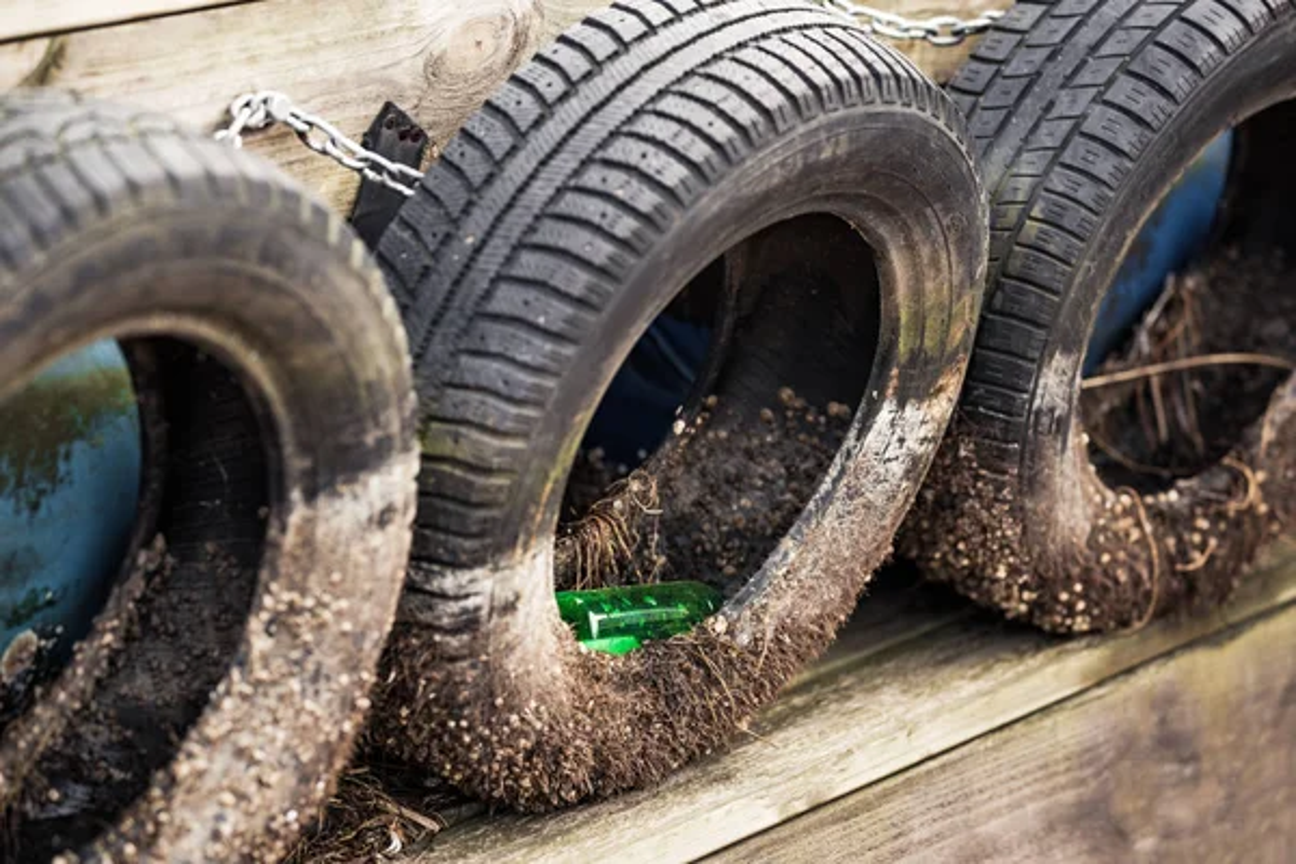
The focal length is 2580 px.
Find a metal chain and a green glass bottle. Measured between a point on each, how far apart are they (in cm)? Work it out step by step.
Metal chain: pixel (316, 139), depth ≈ 188.1 cm
Green glass bottle: pixel (636, 612), depth ≈ 204.0 cm
Offset across the image ≈ 42.6 cm
Depth offset = 204.0 − 188.1 = 15.9 cm
Total distance = √(offset across the image² + depth offset²) = √(42.6² + 15.9²) = 45.5 cm
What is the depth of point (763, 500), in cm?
212.2
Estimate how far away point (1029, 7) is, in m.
2.263
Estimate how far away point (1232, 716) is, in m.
2.453
